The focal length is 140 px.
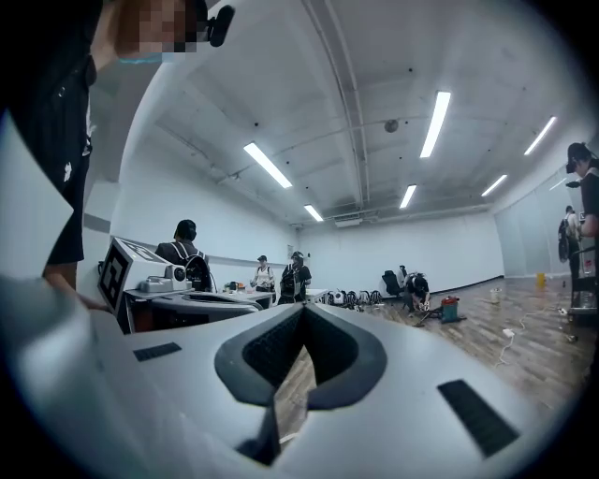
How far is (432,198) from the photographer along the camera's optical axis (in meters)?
3.726

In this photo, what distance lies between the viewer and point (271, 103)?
1645mm

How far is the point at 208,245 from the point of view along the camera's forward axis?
2.611m

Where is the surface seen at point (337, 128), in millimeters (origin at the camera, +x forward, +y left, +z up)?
(2123, -607, 1844)

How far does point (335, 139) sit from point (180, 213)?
3.233 metres

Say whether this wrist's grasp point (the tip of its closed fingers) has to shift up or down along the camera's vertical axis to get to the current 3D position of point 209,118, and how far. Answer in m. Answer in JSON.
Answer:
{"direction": "up", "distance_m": 1.912}

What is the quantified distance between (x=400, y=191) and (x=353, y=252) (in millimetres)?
2664

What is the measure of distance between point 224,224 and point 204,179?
108.8 centimetres

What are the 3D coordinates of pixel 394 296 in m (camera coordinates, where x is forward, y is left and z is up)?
(3.984, -3.031, -2.080)

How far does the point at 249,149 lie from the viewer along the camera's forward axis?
5.969 feet

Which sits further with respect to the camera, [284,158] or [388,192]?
[388,192]

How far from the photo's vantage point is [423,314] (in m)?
2.234

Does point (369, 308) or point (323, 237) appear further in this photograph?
point (323, 237)

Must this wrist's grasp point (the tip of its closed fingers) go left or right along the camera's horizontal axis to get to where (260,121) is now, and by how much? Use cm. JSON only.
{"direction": "left", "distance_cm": 68.1}

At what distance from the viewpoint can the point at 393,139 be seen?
235.4 centimetres

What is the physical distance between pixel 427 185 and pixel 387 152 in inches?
91.62

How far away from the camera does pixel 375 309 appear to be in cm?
343.7

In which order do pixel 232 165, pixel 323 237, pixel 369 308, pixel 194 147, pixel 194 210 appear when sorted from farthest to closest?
pixel 323 237 > pixel 369 308 > pixel 232 165 > pixel 194 210 > pixel 194 147

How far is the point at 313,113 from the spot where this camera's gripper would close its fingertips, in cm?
263.9

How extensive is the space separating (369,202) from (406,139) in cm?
250.5

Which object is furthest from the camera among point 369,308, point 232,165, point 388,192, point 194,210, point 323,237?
point 323,237

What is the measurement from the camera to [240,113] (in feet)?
5.624

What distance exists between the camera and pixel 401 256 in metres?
4.233

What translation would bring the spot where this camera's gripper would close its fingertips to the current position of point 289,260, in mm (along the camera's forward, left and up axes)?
(5275, 500, -997)

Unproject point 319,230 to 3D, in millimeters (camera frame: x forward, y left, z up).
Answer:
(5771, -690, 114)

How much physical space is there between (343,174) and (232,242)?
3225mm

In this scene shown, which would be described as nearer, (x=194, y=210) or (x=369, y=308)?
(x=194, y=210)
